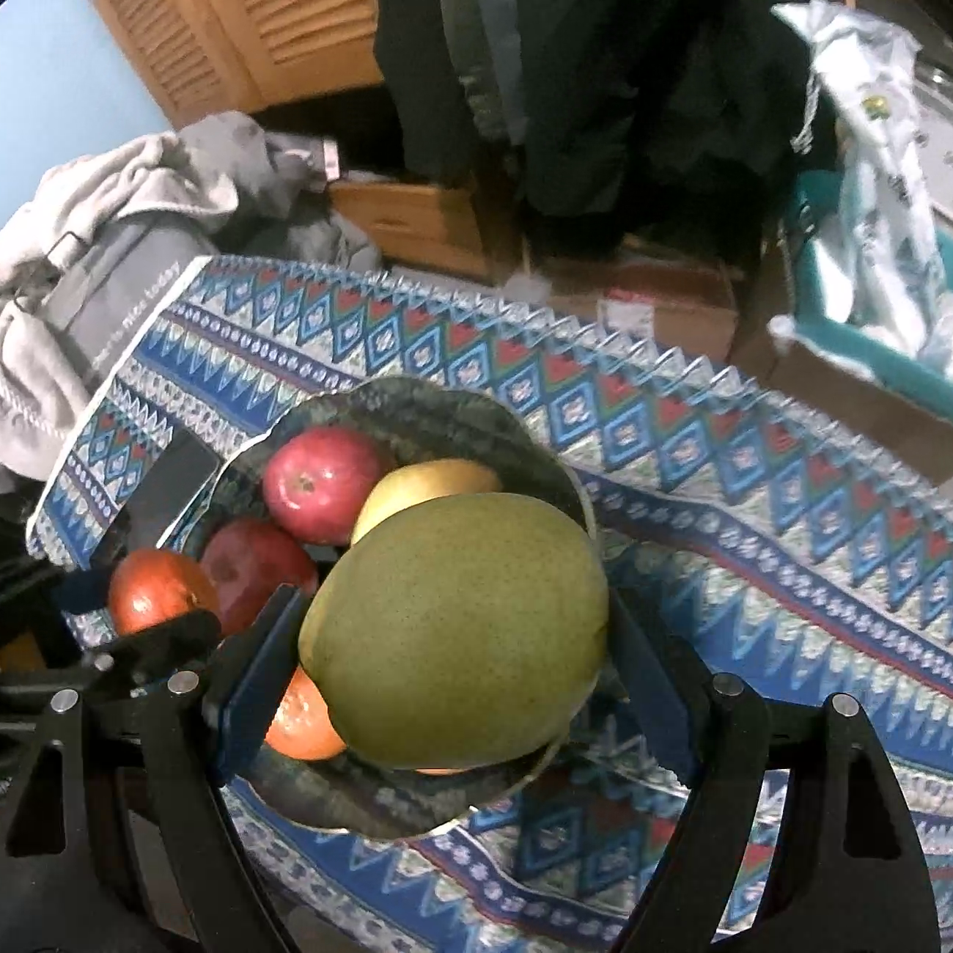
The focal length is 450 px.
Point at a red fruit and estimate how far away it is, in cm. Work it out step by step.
Position in the image: (319, 481)
Endpoints: (291, 533), (350, 429)
Size in the image = √((350 − 291)² + (533 − 429)²) = 120 px
Real size ≈ 6.4 cm
Distance from the camera = focal length × real size ÷ size in the image = 450 × 6.4 ÷ 120 = 24.0 cm
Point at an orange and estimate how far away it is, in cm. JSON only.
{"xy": [155, 587], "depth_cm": 13.2}
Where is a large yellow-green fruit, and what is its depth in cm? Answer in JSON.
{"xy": [453, 640], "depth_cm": 8.2}
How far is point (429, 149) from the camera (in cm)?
43.4
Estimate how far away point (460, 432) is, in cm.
23.3
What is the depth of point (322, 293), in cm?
33.2
